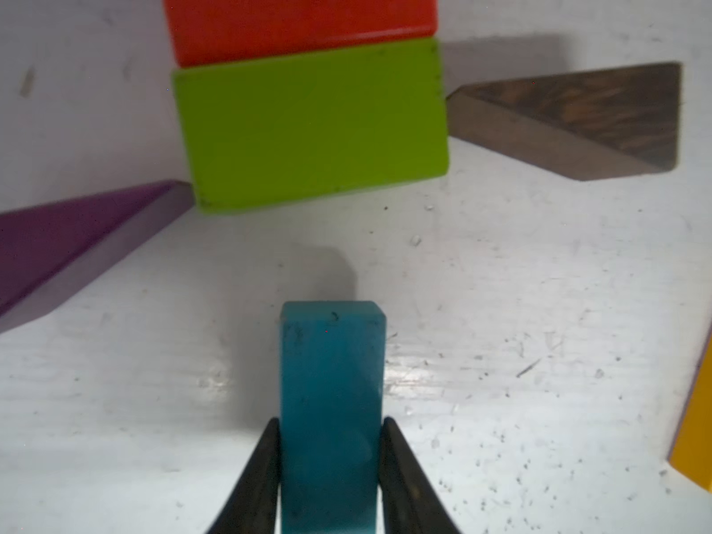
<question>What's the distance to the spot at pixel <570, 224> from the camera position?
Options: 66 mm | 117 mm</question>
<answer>117 mm</answer>
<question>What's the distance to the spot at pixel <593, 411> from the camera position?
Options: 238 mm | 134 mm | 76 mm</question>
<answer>134 mm</answer>
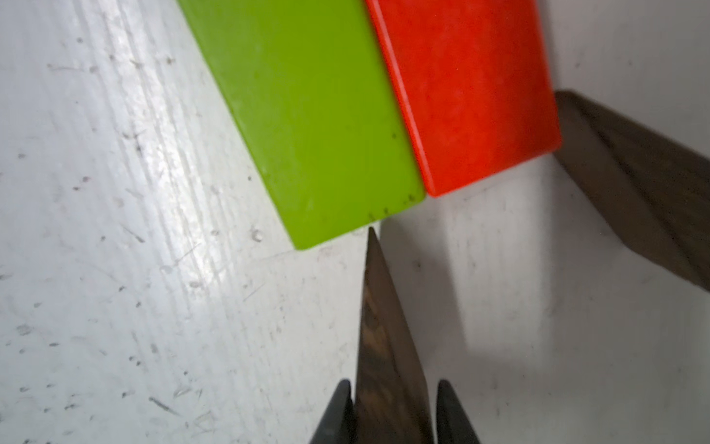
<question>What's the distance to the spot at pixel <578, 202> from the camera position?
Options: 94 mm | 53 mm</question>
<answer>94 mm</answer>
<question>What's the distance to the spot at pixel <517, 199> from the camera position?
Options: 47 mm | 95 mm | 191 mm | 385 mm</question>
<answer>95 mm</answer>
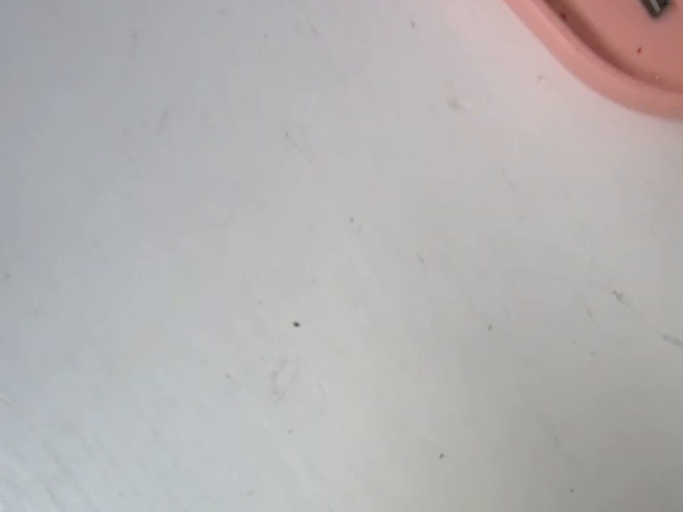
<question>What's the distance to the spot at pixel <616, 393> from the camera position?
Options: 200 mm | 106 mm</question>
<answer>106 mm</answer>
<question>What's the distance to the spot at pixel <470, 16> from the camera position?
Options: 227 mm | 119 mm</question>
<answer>119 mm</answer>
